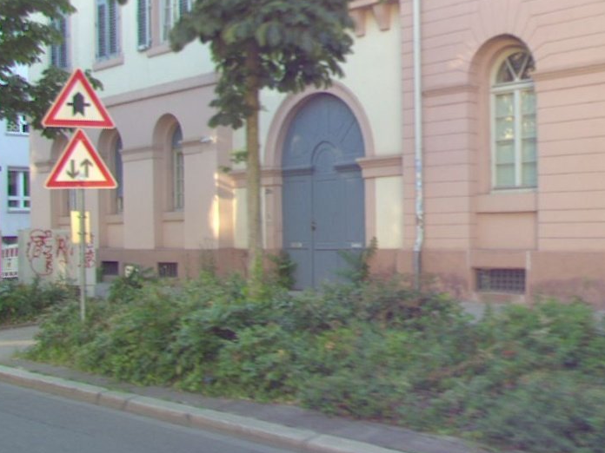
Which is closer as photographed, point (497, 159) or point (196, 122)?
point (497, 159)

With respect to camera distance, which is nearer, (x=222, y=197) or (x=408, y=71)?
(x=408, y=71)

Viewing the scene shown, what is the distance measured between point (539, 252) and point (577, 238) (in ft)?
2.64

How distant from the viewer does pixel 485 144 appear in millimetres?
13937

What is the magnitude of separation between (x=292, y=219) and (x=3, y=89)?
587 centimetres

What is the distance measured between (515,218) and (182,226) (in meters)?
9.53

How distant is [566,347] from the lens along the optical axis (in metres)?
6.45

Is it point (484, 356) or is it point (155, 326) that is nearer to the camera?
point (484, 356)

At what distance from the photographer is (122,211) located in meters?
22.2

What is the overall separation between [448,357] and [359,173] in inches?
371

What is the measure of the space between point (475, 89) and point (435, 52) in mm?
1022

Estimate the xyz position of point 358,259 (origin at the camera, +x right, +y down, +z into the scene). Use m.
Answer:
(1.09, 0.62, 16.44)

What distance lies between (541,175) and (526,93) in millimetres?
1563

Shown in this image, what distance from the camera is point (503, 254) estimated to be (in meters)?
13.2

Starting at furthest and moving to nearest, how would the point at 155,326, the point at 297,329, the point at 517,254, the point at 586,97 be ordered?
the point at 517,254 → the point at 586,97 → the point at 297,329 → the point at 155,326

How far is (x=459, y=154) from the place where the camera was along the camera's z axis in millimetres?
13955

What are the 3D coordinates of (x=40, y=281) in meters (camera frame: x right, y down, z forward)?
(-4.51, 0.95, 16.14)

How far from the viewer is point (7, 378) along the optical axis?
35.0ft

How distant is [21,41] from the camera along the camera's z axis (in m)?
16.6

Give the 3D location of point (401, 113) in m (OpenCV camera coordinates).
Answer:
(1.81, -1.99, 15.54)

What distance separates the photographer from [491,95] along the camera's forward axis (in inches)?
551

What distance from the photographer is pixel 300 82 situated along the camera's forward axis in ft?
35.6

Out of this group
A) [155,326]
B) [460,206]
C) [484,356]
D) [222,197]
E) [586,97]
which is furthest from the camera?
[222,197]
